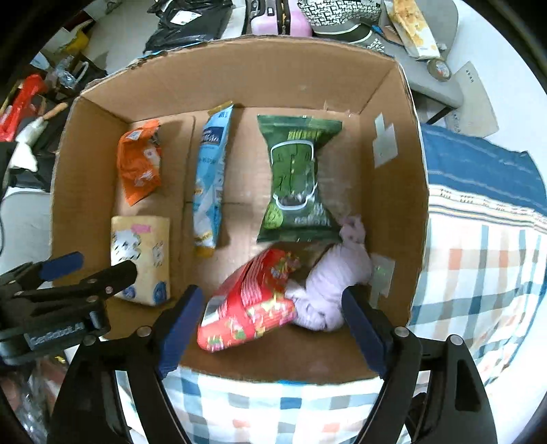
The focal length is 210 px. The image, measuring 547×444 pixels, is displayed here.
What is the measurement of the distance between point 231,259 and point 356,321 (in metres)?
0.143

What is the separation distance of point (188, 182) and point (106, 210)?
0.380 ft

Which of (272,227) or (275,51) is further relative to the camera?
(272,227)

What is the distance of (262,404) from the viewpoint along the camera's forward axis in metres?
0.197

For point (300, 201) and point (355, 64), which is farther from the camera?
point (300, 201)

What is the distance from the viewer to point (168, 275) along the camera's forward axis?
0.204 meters

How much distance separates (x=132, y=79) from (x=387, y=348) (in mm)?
252

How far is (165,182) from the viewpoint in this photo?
21.3 centimetres

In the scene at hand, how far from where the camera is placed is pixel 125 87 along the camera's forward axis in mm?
132

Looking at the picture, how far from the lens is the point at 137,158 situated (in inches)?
7.39

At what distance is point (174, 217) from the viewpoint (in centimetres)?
21.3

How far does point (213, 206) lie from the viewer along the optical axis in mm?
196

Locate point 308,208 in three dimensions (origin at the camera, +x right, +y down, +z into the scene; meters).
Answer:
(0.037, -0.018, 0.185)

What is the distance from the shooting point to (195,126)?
0.688ft

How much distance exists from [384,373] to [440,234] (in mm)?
208

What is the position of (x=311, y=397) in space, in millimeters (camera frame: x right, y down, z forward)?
(55, 207, 193)

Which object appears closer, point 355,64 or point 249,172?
point 355,64
